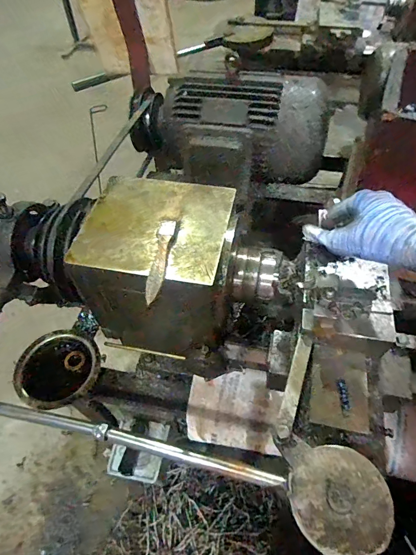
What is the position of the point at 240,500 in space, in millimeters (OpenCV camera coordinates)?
(96, 658, 1041)

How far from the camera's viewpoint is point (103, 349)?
602 mm

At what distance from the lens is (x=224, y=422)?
579mm

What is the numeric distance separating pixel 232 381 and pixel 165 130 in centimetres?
49.1

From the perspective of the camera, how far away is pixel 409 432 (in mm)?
527

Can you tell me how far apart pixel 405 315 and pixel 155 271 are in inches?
15.88

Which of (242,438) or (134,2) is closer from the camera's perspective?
(242,438)

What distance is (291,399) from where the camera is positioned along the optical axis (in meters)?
0.41

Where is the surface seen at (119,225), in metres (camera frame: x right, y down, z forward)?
(-0.105, -0.062, 0.419)

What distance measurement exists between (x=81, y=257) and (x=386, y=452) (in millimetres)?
515

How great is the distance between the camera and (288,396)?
41.6cm

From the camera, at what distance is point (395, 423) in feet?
1.74

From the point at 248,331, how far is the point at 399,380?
0.676 ft

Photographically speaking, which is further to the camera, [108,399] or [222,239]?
[108,399]

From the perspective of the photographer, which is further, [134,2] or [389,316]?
[134,2]

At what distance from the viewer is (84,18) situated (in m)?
0.76

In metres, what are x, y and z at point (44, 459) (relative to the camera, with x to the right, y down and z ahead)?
(-0.611, 0.679, 1.319)

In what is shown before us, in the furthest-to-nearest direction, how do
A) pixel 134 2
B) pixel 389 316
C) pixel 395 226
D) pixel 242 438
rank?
pixel 134 2 → pixel 242 438 → pixel 389 316 → pixel 395 226

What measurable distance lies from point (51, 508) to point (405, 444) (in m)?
1.27

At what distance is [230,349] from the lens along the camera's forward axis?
20.15 inches

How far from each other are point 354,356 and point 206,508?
2.635 feet

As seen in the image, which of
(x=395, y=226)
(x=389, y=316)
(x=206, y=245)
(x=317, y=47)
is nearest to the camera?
(x=395, y=226)

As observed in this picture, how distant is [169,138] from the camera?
2.279 ft
